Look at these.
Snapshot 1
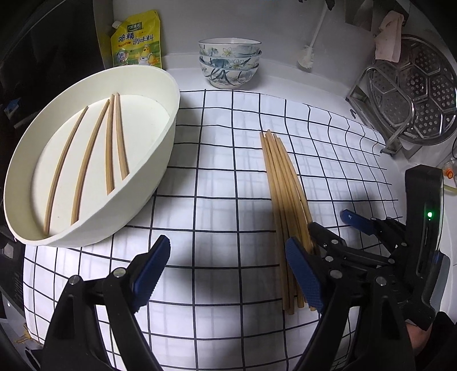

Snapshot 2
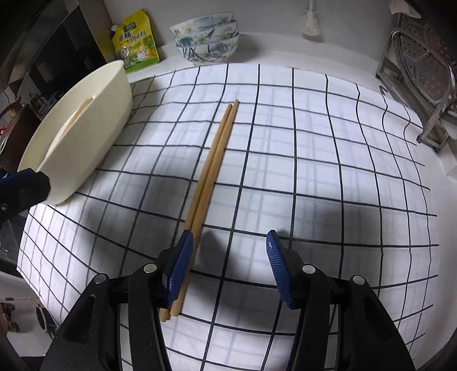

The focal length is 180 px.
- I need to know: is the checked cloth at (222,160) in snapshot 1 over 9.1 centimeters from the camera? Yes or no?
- Yes
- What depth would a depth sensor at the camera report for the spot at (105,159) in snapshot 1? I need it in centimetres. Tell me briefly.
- 17.5 centimeters, roughly.
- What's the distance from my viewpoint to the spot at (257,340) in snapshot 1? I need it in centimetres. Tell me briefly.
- Around 13.0 centimeters.
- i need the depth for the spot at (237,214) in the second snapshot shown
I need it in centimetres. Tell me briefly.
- Maybe 14.2 centimeters.
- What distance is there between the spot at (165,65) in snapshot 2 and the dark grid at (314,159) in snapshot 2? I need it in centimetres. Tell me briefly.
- 38.2 centimeters or so.
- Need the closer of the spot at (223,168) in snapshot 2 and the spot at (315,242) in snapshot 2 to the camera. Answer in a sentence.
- The spot at (315,242) in snapshot 2 is closer.
